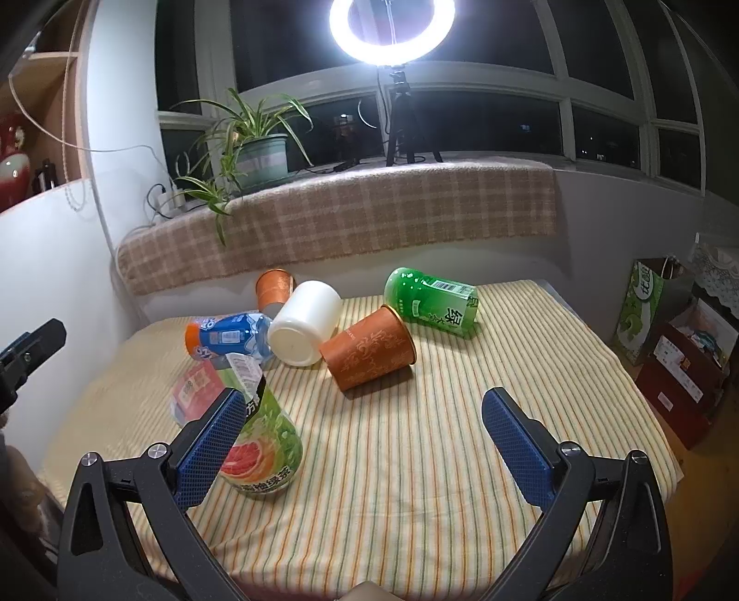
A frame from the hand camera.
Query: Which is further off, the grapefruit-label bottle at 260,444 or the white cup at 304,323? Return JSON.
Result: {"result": "white cup"}
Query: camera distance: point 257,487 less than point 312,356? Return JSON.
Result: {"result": true}
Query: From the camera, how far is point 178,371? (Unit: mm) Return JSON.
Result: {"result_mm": 361}
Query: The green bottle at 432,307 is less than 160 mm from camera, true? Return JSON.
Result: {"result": false}
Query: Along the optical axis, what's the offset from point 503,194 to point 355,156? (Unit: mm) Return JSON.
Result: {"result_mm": 688}
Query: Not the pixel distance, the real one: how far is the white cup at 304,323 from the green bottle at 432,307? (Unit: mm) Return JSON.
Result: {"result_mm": 156}
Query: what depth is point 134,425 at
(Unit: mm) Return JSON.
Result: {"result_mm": 263}
